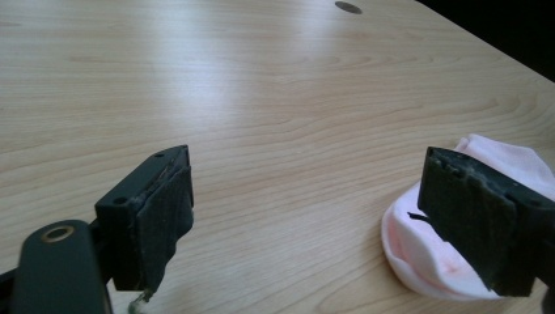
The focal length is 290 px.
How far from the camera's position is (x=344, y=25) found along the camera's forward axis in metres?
0.41

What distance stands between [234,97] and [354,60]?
0.17 m

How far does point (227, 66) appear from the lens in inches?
10.22

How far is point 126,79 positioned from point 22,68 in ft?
0.21

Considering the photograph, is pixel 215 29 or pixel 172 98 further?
pixel 215 29

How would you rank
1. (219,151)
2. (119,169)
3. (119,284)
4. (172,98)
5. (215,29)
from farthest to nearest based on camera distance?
(215,29)
(172,98)
(219,151)
(119,169)
(119,284)

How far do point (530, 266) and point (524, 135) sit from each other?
319 mm

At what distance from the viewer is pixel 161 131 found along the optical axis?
18.6cm

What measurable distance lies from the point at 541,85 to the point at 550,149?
8.12 inches

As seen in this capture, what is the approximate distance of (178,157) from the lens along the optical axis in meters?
0.09

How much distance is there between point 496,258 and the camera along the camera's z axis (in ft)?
0.23

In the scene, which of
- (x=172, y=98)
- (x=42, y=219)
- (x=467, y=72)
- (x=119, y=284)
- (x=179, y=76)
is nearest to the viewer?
(x=119, y=284)

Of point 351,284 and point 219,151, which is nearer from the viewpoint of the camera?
point 351,284

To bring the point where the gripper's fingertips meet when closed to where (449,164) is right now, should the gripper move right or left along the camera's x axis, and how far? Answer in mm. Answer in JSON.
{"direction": "right", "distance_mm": 43}

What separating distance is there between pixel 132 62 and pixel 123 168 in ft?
0.37

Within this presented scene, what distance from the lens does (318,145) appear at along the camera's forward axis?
0.21m

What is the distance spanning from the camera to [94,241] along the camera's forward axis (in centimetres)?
6.5

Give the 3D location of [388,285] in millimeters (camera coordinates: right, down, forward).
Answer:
(58, 68, 149)

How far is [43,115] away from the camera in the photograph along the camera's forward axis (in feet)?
0.57

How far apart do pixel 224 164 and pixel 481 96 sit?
33.9 cm

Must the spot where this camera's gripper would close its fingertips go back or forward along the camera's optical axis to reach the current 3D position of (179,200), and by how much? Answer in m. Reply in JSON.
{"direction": "back", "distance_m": 0.027}

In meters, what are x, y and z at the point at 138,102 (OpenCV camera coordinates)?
(-0.099, -0.039, 0.200)

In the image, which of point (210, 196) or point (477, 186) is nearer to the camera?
point (477, 186)

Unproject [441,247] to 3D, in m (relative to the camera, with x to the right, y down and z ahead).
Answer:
(0.075, 0.041, 0.128)

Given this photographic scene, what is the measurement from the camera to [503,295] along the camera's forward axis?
0.07 metres

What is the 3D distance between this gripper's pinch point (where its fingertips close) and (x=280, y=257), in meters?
0.06

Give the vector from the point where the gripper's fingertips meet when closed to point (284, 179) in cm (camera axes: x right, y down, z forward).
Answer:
(-0.5, 0.7, 6.9)
